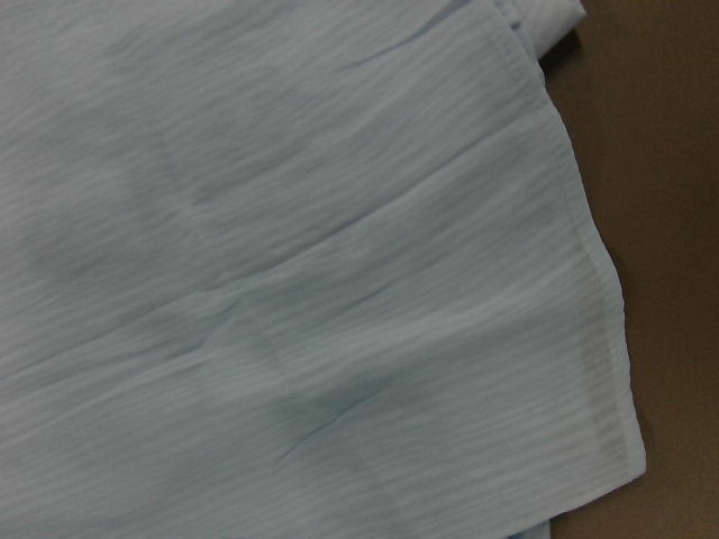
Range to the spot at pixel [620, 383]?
8.1 inches

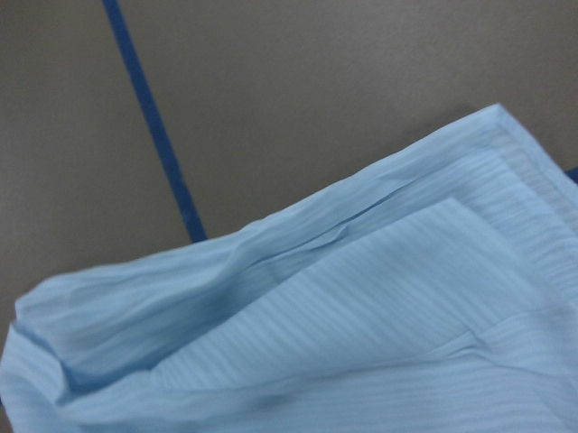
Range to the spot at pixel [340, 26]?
9.4 inches

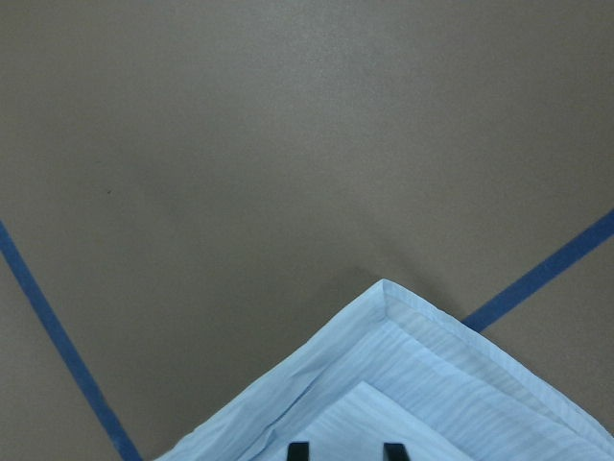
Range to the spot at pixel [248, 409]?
9.2 inches

